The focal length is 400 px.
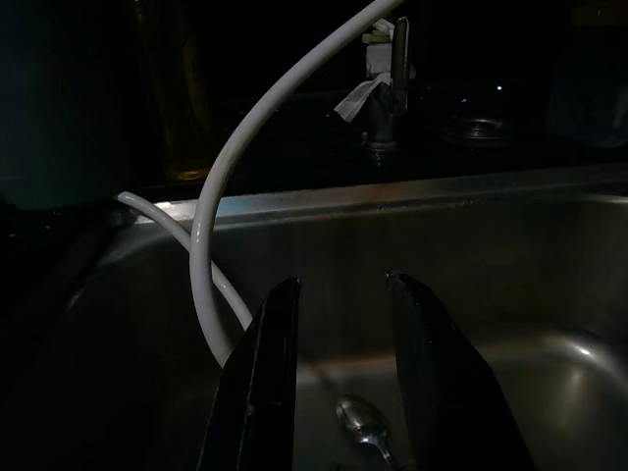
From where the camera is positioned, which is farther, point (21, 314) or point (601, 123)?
point (601, 123)

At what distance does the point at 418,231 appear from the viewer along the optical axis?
364 mm

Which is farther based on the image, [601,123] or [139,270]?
[601,123]

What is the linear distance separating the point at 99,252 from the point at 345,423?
269mm

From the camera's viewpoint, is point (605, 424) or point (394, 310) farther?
point (605, 424)

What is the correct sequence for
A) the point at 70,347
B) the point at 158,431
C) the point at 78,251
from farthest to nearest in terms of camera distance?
the point at 158,431
the point at 78,251
the point at 70,347

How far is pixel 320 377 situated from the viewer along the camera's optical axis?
411mm

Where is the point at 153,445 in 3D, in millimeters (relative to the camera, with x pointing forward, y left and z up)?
(337, 137, -185)

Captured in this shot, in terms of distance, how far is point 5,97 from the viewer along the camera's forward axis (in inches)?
10.26

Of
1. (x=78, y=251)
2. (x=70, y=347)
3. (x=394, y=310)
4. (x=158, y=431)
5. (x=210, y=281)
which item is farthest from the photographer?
(x=158, y=431)

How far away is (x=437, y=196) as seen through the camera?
0.361 m

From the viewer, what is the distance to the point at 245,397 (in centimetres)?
6.6

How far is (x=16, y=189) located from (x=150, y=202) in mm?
95

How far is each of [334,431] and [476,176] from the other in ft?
0.902

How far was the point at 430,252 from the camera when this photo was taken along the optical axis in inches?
14.73

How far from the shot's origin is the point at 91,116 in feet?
0.990

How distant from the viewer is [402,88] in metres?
0.318

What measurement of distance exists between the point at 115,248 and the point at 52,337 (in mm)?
90

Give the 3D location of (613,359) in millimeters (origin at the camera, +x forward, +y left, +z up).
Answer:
(382, -293, -126)

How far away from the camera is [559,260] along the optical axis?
0.381 meters

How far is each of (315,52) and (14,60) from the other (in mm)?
195

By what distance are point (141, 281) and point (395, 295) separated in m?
0.273

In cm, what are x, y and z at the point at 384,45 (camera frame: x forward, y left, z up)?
(34.3, -6.2, 16.1)
